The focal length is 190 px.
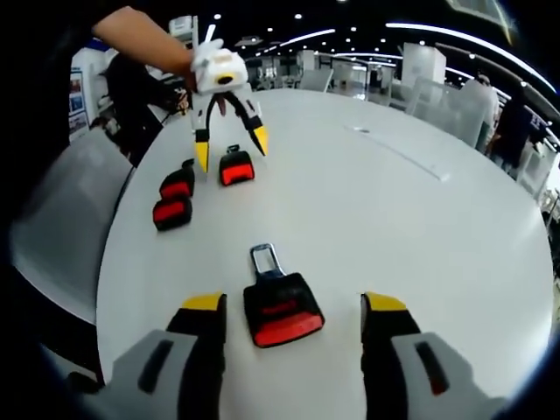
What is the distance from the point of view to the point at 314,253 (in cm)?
17.5

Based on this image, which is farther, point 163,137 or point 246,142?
point 163,137

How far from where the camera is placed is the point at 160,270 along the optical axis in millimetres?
160

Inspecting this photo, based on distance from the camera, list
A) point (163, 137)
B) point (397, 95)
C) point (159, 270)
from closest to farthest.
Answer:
1. point (159, 270)
2. point (163, 137)
3. point (397, 95)

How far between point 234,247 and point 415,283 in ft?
0.611

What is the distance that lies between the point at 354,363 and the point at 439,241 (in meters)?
0.175

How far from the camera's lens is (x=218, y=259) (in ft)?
0.565

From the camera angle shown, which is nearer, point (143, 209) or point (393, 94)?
point (143, 209)

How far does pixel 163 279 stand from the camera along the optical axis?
152 millimetres

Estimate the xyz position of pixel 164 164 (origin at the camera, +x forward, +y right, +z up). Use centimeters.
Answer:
(36.4, -29.2, 12.1)

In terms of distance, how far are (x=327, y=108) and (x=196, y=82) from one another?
59.4 cm

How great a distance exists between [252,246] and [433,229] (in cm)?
22.6

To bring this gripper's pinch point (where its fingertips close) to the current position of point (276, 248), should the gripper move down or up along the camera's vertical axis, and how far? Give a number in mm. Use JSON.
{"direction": "up", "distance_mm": 28}

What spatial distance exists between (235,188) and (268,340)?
8.31 inches

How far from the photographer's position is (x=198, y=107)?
0.729 feet

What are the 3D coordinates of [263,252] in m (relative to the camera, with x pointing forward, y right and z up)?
(0.177, -0.022, -0.037)

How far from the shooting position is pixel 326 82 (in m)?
1.177

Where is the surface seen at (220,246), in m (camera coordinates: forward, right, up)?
(0.185, -0.069, -0.034)

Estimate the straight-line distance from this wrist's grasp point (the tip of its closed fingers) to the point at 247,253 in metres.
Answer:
0.072

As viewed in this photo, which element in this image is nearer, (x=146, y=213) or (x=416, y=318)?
(x=416, y=318)

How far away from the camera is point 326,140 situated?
0.391 m

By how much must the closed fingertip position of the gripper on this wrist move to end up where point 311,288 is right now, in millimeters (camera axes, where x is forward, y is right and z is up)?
(23, 18, -1)

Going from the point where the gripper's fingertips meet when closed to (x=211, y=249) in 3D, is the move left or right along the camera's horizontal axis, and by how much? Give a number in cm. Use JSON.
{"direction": "left", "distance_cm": 8.3}

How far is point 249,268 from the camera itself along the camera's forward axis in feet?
0.541

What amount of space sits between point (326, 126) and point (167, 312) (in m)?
0.534

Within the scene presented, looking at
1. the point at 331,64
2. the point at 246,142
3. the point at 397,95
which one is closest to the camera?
the point at 246,142

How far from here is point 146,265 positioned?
6.40 inches
